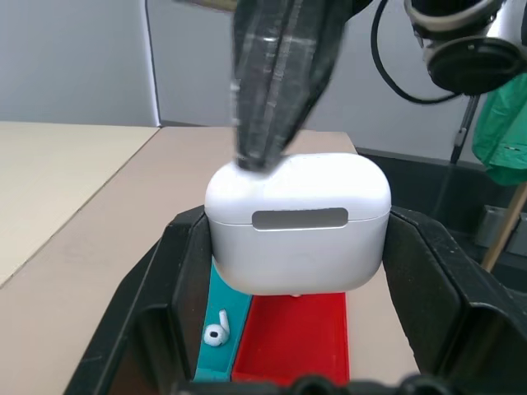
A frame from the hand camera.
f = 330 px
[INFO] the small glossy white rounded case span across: 0.047m.
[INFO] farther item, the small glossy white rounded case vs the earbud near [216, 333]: The earbud.
